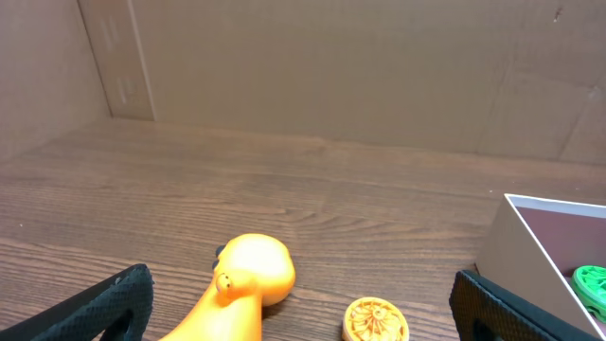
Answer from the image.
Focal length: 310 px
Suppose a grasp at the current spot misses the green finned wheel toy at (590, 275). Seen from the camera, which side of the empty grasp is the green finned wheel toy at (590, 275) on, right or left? right
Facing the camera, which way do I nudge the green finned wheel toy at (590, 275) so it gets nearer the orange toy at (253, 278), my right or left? right
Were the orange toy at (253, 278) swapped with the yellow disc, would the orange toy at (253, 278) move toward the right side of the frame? yes
